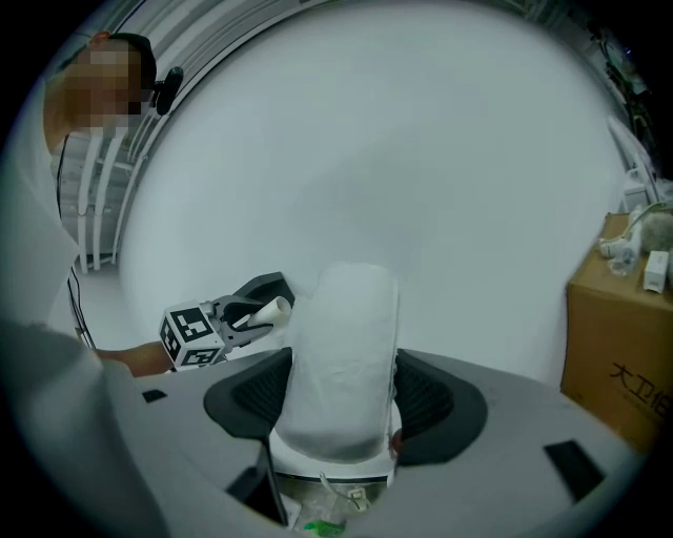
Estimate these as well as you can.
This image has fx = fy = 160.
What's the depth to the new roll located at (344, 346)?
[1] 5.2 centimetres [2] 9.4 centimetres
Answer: [2] 9.4 centimetres
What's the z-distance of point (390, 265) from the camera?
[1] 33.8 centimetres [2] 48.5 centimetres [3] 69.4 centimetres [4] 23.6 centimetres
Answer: [1] 33.8 centimetres
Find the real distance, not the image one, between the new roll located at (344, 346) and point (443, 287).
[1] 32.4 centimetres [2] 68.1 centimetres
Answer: [1] 32.4 centimetres
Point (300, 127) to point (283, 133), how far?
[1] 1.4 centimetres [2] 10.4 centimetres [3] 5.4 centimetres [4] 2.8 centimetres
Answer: [3] 5.4 centimetres
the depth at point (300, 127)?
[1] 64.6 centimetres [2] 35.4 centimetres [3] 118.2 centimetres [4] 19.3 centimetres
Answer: [2] 35.4 centimetres
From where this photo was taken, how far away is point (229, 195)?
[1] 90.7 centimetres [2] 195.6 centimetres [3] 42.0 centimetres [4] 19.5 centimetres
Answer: [3] 42.0 centimetres
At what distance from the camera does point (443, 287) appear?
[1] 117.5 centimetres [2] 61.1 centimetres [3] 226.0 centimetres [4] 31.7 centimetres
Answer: [4] 31.7 centimetres
